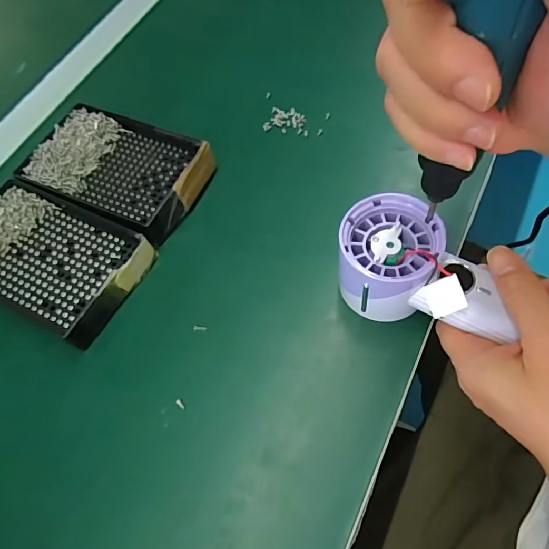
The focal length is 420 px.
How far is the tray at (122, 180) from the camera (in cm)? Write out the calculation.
Endpoints: (28, 156), (174, 230)
Physical size ≈ 13.3 cm
Apparent size = sqrt((174 - 28)^2 + (230 - 156)^2) = 164 px
Distance from the camera = focal length * physical size / apparent size = 420 * 13.3 / 164 = 34.1 cm
